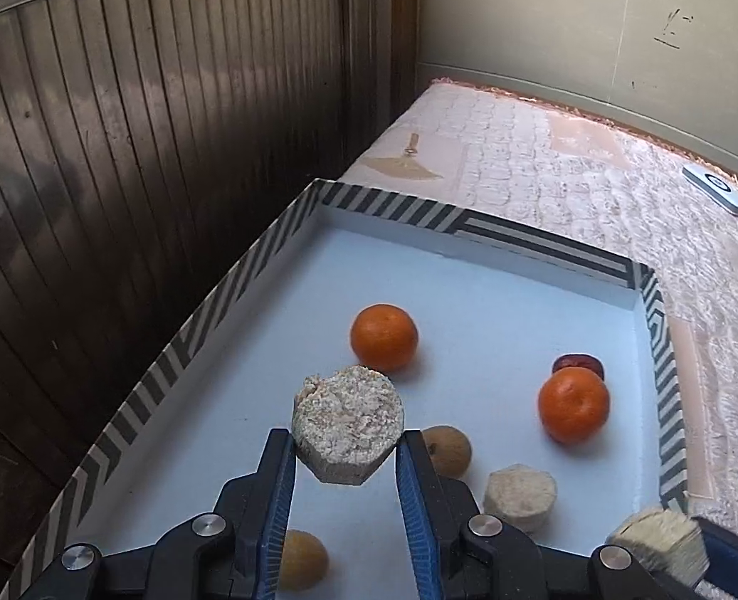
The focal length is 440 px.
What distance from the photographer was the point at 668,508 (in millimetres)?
133

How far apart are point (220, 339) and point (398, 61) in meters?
0.678

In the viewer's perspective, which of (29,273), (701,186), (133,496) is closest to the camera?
(133,496)

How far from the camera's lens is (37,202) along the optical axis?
7.84 inches

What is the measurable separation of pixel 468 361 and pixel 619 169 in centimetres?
36.3

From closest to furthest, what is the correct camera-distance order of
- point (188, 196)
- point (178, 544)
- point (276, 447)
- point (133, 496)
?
point (178, 544), point (276, 447), point (133, 496), point (188, 196)

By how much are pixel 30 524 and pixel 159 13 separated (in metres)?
0.376

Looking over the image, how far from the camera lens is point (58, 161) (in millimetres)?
207

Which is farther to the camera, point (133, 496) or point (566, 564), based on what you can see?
point (133, 496)

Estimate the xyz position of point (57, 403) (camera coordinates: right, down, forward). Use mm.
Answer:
(-211, 66, 237)

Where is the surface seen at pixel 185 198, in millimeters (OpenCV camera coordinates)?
(-154, -89, 343)

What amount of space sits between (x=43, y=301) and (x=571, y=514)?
31.1cm

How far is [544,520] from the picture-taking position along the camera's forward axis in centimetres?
14.4

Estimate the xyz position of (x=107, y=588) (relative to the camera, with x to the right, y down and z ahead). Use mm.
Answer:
(-47, 51, 56)

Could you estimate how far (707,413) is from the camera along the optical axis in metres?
0.195

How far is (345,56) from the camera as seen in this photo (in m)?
0.580

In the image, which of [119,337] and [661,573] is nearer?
[661,573]

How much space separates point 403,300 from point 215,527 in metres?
0.187

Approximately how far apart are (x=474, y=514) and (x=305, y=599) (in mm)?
92

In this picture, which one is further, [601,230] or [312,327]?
[601,230]

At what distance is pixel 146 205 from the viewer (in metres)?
0.299

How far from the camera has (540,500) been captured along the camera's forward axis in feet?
0.467

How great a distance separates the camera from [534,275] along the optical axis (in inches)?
10.39
